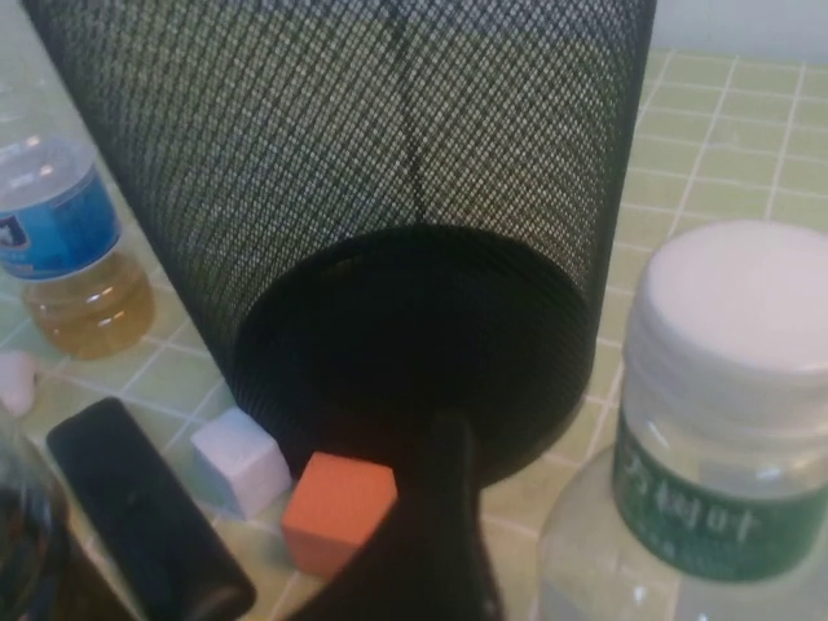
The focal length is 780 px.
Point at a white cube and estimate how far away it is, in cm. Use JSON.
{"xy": [242, 459], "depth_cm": 32.9}
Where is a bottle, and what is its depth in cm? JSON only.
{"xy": [84, 290], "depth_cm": 39.6}
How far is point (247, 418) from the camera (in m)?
0.346
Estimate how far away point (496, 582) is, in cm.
30.8
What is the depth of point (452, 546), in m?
0.079
